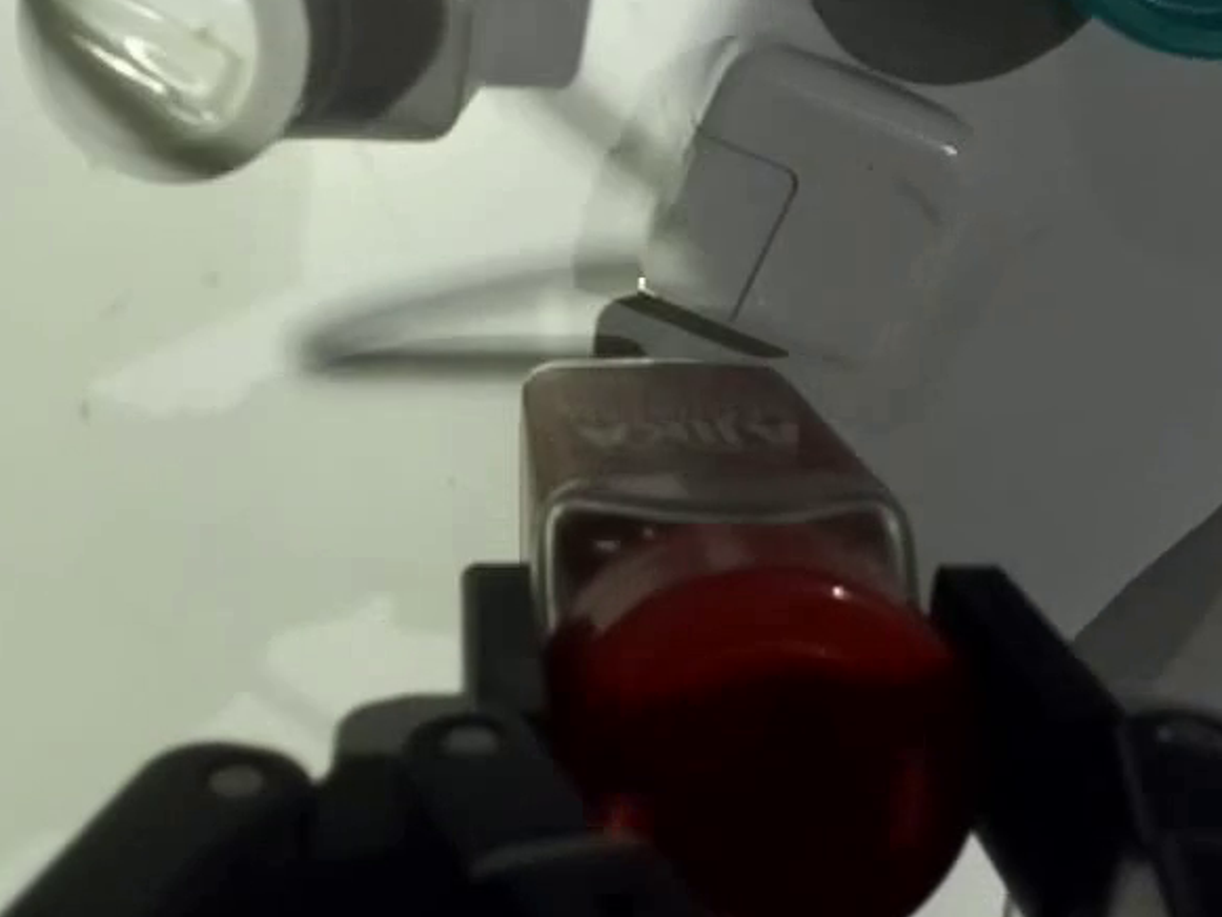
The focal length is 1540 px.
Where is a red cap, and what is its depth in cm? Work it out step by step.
Position in the image: (764, 730)
Opposite edges: (612, 563), (930, 891)
Span in pixels = √((930 − 612)² + (891 − 563)²) = 457 px
Actual span ≈ 4.4 cm
Depth = focal length × actual span ÷ span in pixels = 1540 × 4.4 ÷ 457 = 14.8 cm
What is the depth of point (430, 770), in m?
0.121
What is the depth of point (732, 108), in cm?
24.6
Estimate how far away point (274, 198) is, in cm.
28.7
